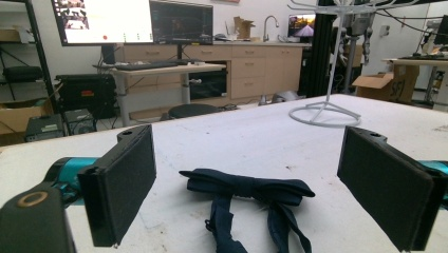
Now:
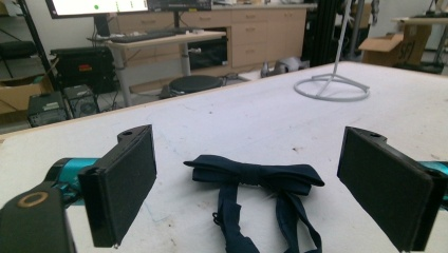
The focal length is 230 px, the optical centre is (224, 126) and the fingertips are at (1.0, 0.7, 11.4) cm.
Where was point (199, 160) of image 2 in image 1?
[194, 171]
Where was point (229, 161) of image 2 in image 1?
[224, 174]
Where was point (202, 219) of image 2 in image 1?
[194, 228]
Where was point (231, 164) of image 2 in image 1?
[226, 176]
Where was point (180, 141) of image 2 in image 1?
[176, 157]
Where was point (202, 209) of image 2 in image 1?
[195, 218]
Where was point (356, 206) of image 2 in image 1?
[348, 219]
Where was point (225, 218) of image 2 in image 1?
[217, 224]
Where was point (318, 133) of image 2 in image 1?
[311, 154]
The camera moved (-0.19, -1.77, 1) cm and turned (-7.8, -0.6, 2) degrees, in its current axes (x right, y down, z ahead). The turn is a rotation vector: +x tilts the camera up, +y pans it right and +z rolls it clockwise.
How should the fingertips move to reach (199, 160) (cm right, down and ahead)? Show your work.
Same point in image 1: (194, 171)
Lens distortion: small
With the camera's turn undone = (194, 171) rotated by (7.8, 0.6, -2) degrees = (198, 140)
Parallax in y = 140 - 160 = -20 px
Pixels from centre = 140 - 126 = 14 px
Depth = (focal length * move down - pixels from centre * move ahead) / parallax = (230 * (-1.77) - 14 * 1) / (-20) = (-407.1 - 14) / (-20) = -421.1 / (-20) = 21.1 cm
Right of the camera = (x - centre x) * depth / focal length = (199 - 224) * 21.1 / 230 = -2.3 cm
Down from the camera = (y - centre y) * depth / focal length = (160 - 126) * 21.1 / 230 = 3.1 cm
Offset = (right, down, depth) - fingertips = (-2.3, 3.1, 21.1) - (1.0, 0.7, 11.4) = (-3.3, 2.4, 9.7) cm
Between the fingers? no
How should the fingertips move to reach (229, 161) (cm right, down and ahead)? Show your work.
Same point in image 1: (224, 174)
Lens distortion: small
With the camera's turn undone = (224, 174) rotated by (7.8, 0.6, -2) degrees = (227, 142)
Parallax in y = 142 - 161 = -19 px
Pixels from centre = 142 - 126 = 16 px
Depth = (focal length * move down - pixels from centre * move ahead) / parallax = (230 * (-1.77) - 16 * 1) / (-19) = (-407.1 - 16) / (-19) = -423.1 / (-19) = 22.3 cm
Right of the camera = (x - centre x) * depth / focal length = (229 - 224) * 22.3 / 230 = 0.5 cm
Down from the camera = (y - centre y) * depth / focal length = (161 - 126) * 22.3 / 230 = 3.4 cm
Offset = (right, down, depth) - fingertips = (0.5, 3.4, 22.3) - (1.0, 0.7, 11.4) = (-0.5, 2.7, 10.9) cm
Between the fingers? no
